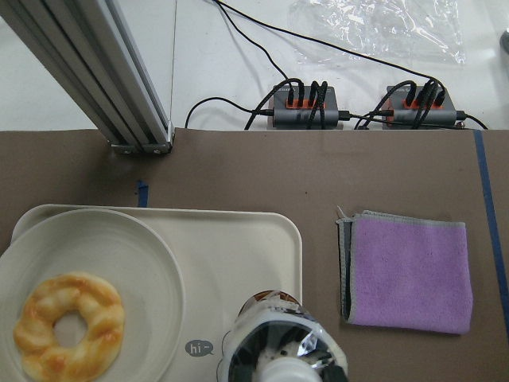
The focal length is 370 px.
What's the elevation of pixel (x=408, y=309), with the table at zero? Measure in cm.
1.9cm
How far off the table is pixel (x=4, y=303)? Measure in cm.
1.7cm
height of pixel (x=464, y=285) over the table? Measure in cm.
1.9cm
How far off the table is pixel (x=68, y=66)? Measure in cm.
16.3cm
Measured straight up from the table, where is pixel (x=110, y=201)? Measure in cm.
0.0cm
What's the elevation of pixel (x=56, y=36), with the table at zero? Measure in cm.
19.6cm
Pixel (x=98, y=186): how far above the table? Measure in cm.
0.0cm
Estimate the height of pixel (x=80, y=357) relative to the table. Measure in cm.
3.3cm
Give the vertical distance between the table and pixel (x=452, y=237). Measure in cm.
1.5cm
